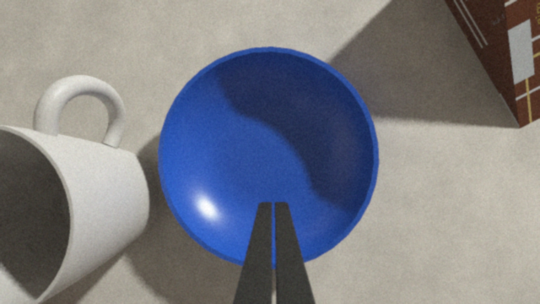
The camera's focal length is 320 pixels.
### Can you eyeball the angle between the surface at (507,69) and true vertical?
Approximately 0 degrees.

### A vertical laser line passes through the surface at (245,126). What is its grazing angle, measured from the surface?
Approximately 90 degrees.

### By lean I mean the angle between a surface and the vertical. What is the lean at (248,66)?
Approximately 38 degrees.

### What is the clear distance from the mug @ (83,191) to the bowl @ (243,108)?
Approximately 1 cm.

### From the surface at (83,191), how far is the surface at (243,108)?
Approximately 11 cm.

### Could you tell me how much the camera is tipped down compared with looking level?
Approximately 85 degrees.

